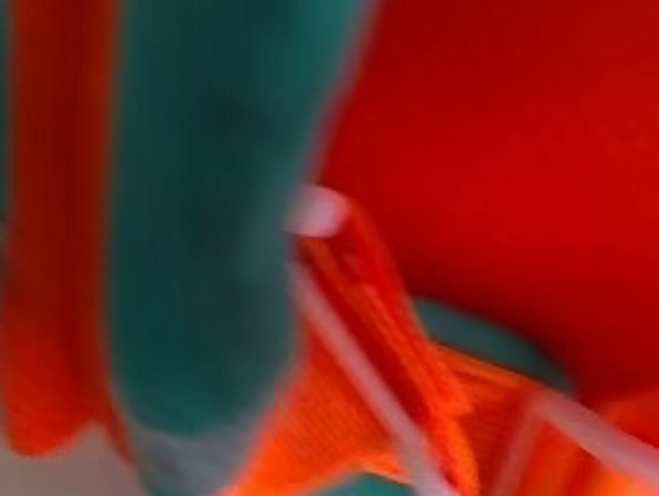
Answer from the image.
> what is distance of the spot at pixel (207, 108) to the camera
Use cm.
7.6
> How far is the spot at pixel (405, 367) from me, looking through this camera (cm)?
10.7
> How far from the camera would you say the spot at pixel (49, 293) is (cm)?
9.7
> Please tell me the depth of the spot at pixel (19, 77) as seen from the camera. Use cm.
8.3
